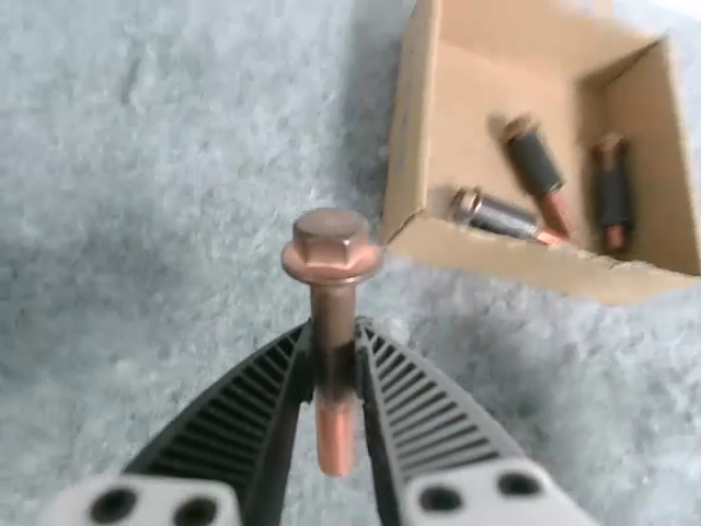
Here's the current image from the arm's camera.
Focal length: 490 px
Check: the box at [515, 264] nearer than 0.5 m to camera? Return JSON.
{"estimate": true}

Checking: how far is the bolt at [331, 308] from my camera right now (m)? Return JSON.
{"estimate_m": 0.109}

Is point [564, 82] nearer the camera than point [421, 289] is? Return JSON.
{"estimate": false}

